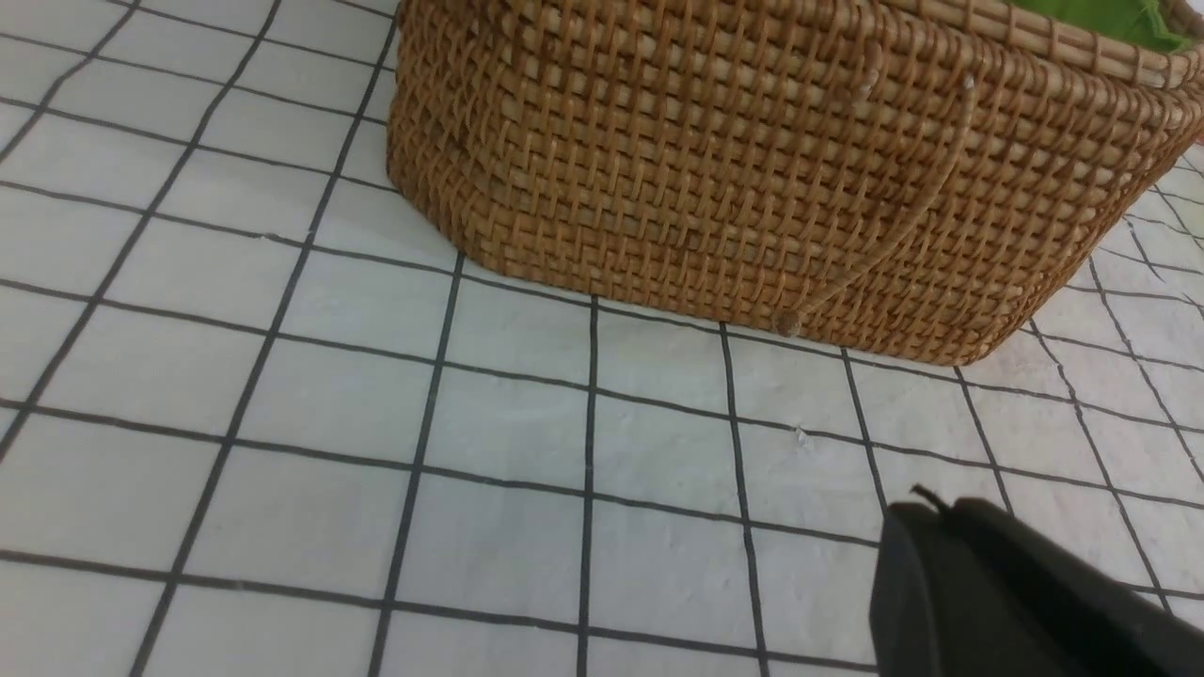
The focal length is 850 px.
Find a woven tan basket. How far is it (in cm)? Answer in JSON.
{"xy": [752, 170], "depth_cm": 25.0}
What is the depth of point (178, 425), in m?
0.223
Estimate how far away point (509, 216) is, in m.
0.267
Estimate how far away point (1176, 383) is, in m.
0.371
